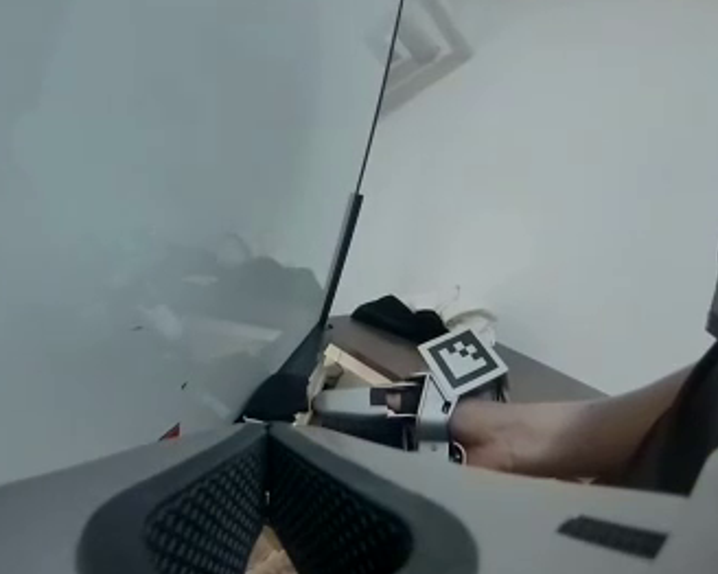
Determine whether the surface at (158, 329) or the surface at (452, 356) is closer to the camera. surface at (158, 329)
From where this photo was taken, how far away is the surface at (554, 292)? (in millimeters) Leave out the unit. 1413
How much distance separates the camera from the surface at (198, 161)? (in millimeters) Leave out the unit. 147
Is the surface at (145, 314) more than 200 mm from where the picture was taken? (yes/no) no
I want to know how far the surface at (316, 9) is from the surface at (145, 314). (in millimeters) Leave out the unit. 278
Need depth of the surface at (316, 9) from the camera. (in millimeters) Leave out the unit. 230
